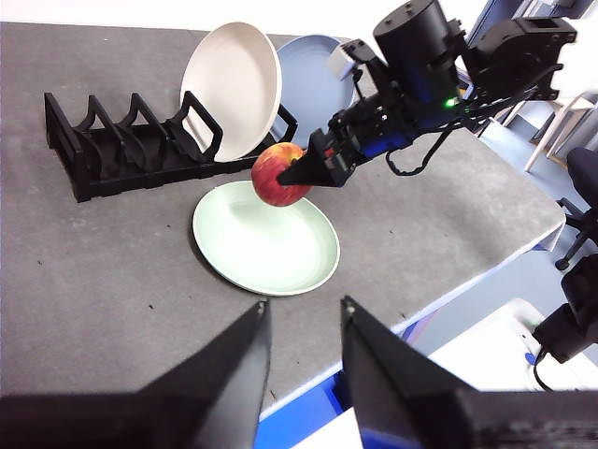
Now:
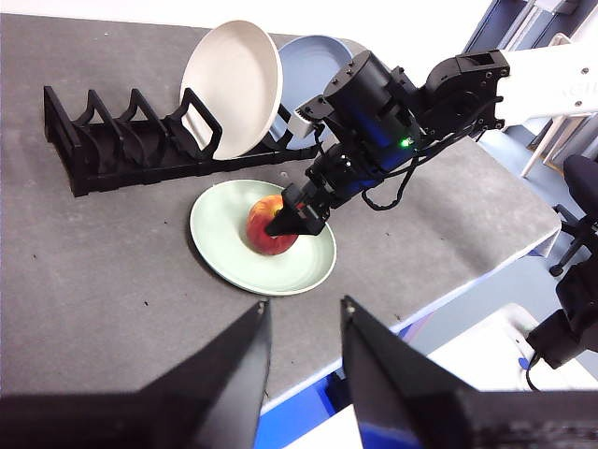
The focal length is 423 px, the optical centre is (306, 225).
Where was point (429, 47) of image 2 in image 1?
hidden
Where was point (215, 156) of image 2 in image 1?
[216, 158]
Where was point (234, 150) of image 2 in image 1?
[236, 151]
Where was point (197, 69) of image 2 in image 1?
[196, 72]
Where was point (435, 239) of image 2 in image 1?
[439, 236]
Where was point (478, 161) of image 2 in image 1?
[481, 156]
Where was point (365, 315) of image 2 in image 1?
on the gripper
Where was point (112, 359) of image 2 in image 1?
[118, 363]
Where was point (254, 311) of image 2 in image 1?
on the gripper
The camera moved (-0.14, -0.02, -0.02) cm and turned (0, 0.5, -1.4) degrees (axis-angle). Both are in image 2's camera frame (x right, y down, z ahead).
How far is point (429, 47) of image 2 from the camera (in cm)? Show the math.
In image 1: hidden, so can't triangulate
Depth ≈ 146.1 cm
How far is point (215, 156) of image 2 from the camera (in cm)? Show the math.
In image 1: (216, 158)
Lens distortion: small
Without the rotation = (216, 158) rotated by (0, -0.5, 1.4) degrees = (214, 156)
Disparity in x = 214 - 215 = -1 px, too small to triangulate
Depth ≈ 61.7 cm
